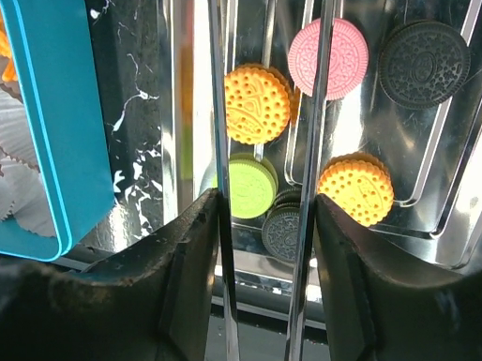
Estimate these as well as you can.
If the pink cookie seen at (349, 57) is your reference, is the thin shiny metal strip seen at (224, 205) up or down in this image? down
From the pink cookie seen at (349, 57), is the gripper toward the left or right edge of the image? left
Which way, left or right, should the thin shiny metal strip be dragged across the image to reach the pink cookie seen at (349, 57)? right
Relative to the line the gripper points along, is the orange cookie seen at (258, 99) more than 1 cm off? True or false? true
From the camera's point of view, does the orange cookie seen at (258, 99) need to move closer or farther to get to the thin shiny metal strip? closer
